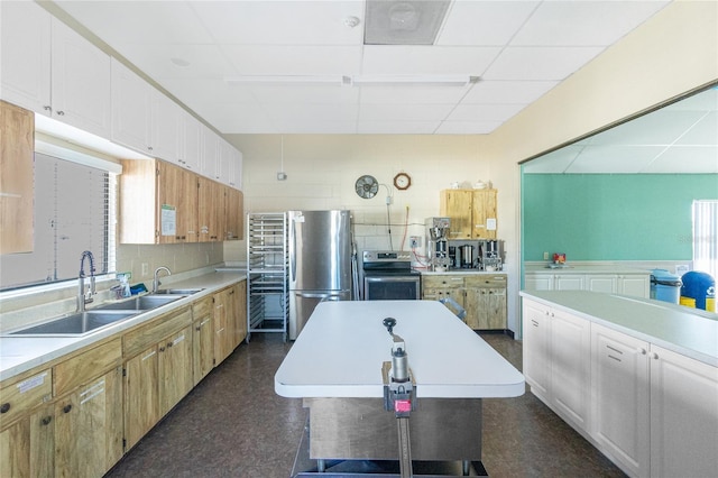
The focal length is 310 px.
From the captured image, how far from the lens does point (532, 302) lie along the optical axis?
2.60 metres

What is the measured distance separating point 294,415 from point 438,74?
10.5 feet

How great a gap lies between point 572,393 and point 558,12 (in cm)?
258

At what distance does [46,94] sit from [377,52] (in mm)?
2120

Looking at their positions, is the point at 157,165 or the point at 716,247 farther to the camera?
the point at 716,247

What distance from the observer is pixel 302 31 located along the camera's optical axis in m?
2.19

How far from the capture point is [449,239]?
473 centimetres

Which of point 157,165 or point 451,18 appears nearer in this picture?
point 451,18

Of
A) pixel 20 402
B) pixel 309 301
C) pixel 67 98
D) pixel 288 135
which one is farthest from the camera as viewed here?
pixel 288 135

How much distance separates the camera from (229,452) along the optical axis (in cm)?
207

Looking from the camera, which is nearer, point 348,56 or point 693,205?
point 348,56

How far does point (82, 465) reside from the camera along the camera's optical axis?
1604 mm

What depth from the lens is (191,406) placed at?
8.57 feet

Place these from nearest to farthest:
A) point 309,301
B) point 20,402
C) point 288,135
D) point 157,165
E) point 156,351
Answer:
1. point 20,402
2. point 156,351
3. point 157,165
4. point 309,301
5. point 288,135

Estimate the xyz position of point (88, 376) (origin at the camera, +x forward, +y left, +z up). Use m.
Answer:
(1.64, 1.44, -0.73)

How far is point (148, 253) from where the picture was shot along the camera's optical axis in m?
3.07

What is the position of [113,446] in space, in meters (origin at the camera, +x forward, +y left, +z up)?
(1.81, 1.44, -1.22)

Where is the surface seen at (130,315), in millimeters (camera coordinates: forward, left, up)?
(2145, 1594, -536)

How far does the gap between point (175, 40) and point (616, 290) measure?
5.84 metres

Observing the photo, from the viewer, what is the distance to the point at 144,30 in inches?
86.0

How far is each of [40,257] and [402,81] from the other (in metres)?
3.11

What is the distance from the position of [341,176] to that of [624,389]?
413cm

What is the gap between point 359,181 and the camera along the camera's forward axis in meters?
4.94
